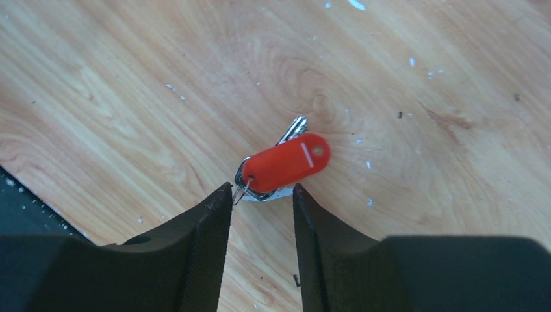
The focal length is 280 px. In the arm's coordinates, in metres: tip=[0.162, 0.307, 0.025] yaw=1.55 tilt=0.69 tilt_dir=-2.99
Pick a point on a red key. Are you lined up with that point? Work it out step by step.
Red key: pixel (295, 159)
Where the gripper would land if it went straight down: (261, 191)
Offset right in the image ~ 0.018 m
Offset up in the image ~ 0.018 m
Image right, in the arm's axes = (cos(yaw), sin(yaw)) = (cos(1.55), sin(1.55)) = (0.021, 1.000)
Image up, in the arm's axes = (-sin(yaw), cos(yaw)) = (-1.000, 0.021)
Move = offset right * image right + offset up * image up = 0.018 * (0.021, 1.000) + 0.018 * (-1.000, 0.021) = (-0.018, 0.018) m
Target = tip + move = (0.162, 0.307) + (-0.018, 0.018) = (0.144, 0.325) m
Length of the move = sqrt((-0.018)**2 + 0.018**2) = 0.025 m
Lined up (within 0.02 m)? 0.025 >= 0.02, so no
